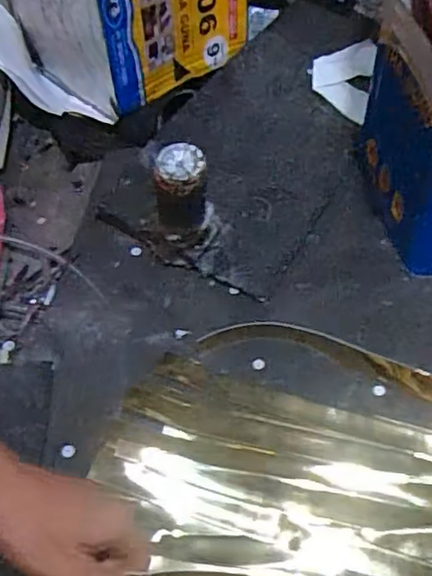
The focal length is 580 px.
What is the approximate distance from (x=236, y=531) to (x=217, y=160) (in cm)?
44.5

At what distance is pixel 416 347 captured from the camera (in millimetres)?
622

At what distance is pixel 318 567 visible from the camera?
0.522 meters

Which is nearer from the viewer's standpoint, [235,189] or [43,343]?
[43,343]

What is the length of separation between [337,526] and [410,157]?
0.435m

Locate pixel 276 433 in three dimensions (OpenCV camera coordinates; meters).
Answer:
(0.061, 0.143, 0.585)

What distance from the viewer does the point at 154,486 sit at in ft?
1.809

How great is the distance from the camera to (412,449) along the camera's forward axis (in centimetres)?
56.0

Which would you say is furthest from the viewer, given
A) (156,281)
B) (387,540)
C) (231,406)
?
(156,281)

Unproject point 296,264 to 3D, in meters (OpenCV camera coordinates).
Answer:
(0.097, -0.028, 0.691)

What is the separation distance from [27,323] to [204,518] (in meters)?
0.289

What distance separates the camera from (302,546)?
52.8 centimetres

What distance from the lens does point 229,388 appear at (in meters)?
0.612

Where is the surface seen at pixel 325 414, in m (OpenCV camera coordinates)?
(0.112, 0.128, 0.594)

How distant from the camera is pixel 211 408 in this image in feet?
1.967

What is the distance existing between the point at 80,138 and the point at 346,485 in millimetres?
561

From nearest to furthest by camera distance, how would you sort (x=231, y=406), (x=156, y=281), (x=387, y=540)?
1. (x=387, y=540)
2. (x=231, y=406)
3. (x=156, y=281)

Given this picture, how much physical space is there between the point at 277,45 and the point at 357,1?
0.228 metres

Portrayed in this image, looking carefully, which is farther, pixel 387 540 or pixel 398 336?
pixel 398 336

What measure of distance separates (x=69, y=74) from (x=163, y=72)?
0.150 metres

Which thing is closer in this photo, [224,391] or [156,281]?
[224,391]

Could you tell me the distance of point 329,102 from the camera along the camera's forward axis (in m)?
0.848

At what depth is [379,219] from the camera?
690mm
